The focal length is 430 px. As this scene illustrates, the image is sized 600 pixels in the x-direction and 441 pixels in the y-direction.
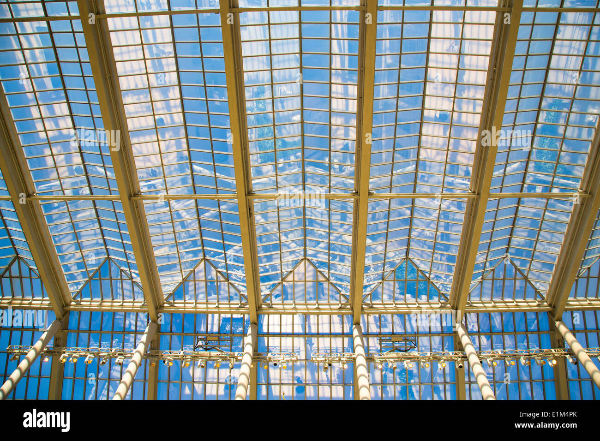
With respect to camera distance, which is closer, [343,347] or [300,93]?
[300,93]

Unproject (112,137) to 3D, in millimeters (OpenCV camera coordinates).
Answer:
(-8504, -3776, 19328)

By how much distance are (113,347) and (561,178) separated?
28109 mm

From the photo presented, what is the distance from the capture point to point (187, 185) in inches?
899

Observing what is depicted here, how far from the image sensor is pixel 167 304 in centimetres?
2684

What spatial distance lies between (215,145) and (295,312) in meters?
11.6

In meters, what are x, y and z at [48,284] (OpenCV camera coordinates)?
(-14.65, 3.73, 24.86)

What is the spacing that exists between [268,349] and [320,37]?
18835 millimetres

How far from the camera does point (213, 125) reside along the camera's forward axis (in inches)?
812

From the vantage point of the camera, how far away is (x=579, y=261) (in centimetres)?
2348

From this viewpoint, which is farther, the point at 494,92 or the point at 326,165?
the point at 326,165

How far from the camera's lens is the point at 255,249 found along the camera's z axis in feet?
80.9

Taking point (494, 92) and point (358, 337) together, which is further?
point (358, 337)

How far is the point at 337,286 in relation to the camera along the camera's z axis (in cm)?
2711

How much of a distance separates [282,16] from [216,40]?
9.72 feet

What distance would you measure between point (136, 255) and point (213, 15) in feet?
43.0

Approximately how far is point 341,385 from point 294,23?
21365 millimetres

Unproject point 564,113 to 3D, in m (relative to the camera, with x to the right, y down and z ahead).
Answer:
(12.46, -5.05, 20.08)

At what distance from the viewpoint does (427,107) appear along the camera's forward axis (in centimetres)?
2022

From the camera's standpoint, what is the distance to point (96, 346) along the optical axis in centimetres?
2753

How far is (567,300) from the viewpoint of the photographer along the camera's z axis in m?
25.3
